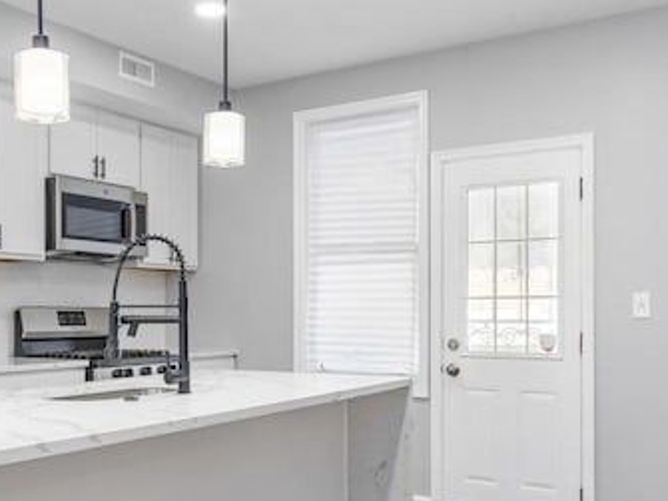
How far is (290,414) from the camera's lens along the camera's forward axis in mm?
2613

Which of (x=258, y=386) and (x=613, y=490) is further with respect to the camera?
(x=613, y=490)

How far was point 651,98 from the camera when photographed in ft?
13.9

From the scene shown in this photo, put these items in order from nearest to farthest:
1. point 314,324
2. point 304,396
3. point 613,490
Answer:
1. point 304,396
2. point 613,490
3. point 314,324

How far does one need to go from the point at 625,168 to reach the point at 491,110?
769mm

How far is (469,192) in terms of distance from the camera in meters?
4.62

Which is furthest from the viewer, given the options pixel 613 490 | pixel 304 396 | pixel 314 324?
pixel 314 324

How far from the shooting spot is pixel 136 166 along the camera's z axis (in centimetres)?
488

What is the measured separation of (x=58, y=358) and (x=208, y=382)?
1.98m

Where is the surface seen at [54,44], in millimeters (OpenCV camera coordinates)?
(-1435, -1056, 4021)

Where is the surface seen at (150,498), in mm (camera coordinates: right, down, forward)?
(-476, 644, 1989)

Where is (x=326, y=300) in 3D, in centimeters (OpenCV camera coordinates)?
(-6, 32, 510)

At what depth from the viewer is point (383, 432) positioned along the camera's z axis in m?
2.90

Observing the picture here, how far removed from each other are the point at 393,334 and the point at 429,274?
431 millimetres

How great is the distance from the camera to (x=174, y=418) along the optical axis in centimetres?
170

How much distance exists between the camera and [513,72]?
4574mm

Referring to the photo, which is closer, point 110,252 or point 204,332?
point 110,252

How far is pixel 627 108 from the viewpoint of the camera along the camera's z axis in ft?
14.1

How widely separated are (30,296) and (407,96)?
8.16ft

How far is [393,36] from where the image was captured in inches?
178

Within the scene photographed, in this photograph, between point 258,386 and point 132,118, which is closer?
point 258,386

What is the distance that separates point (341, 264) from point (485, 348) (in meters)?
1.06

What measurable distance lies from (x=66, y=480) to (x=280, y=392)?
741 millimetres
